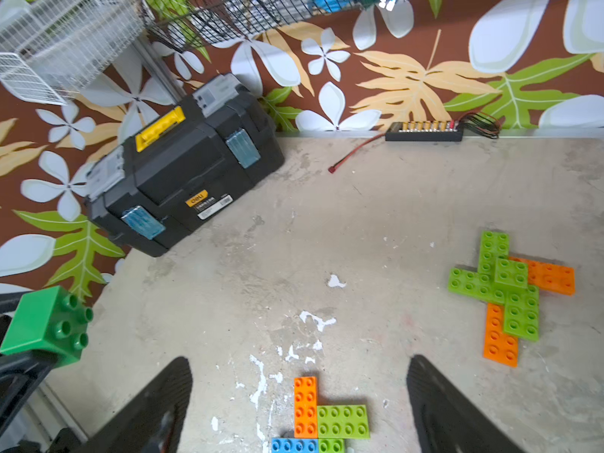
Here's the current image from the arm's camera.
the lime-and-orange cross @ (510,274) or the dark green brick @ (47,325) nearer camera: The dark green brick.
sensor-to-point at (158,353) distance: 18.9 inches.
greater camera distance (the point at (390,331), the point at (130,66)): The point at (130,66).
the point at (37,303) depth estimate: 5.4 inches.
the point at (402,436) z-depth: 12.2 inches.
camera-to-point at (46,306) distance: 5.4 inches.
